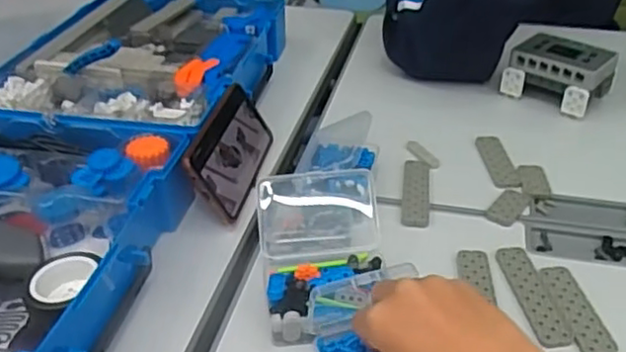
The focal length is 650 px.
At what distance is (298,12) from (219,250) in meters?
0.545

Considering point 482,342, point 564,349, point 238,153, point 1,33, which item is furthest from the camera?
point 1,33

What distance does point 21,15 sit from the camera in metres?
1.033

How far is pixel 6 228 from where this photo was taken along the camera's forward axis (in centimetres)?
51.9

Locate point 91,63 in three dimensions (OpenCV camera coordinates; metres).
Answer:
(-0.239, -0.121, 0.696)

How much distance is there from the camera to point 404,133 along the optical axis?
701 mm

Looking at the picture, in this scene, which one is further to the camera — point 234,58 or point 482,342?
point 234,58

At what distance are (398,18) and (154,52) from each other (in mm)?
299

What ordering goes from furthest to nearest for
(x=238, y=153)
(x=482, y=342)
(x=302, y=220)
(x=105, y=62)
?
(x=105, y=62), (x=238, y=153), (x=302, y=220), (x=482, y=342)

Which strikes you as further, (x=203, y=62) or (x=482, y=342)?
(x=203, y=62)

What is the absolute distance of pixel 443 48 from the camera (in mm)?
762

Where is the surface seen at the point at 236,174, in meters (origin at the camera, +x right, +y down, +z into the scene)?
(-0.072, -0.001, 0.605)

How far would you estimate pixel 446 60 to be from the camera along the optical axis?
774 mm

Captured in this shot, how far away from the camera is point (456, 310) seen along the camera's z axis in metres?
0.345

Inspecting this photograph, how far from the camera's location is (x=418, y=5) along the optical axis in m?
0.766

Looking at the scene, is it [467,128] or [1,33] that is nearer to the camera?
[467,128]

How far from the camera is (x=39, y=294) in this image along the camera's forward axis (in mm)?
462

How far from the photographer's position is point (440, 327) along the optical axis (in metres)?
0.338

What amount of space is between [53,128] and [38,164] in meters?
0.058

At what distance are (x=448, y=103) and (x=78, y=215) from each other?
45.1 cm

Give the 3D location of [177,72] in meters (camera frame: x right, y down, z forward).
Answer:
(-0.145, -0.110, 0.689)

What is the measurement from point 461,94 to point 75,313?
21.15 inches

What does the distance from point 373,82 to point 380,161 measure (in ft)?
0.636
